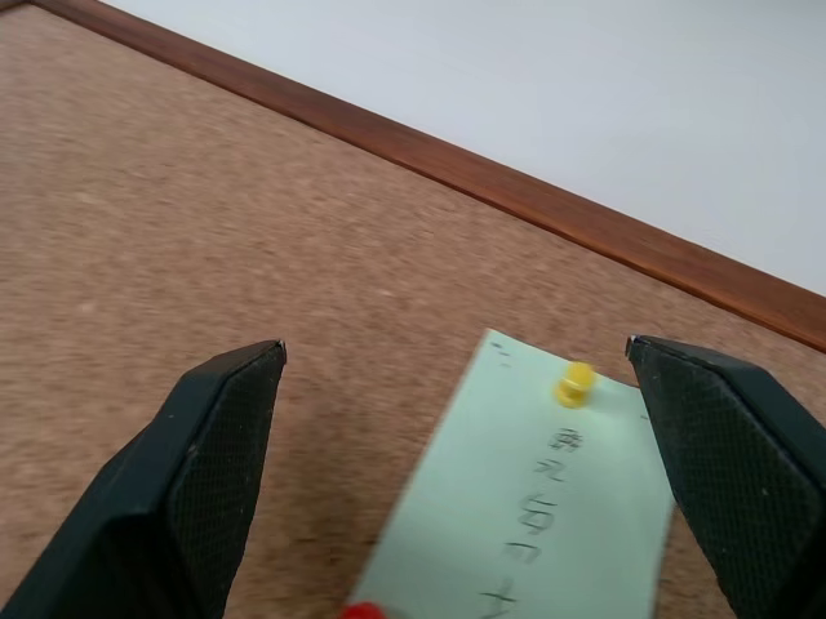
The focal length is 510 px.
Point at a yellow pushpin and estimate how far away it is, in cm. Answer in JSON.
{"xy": [574, 384], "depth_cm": 11.1}
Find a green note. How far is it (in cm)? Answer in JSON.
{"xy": [542, 510], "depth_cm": 10.3}
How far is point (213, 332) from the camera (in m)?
0.127
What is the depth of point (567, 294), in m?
0.137
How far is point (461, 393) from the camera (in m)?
0.118
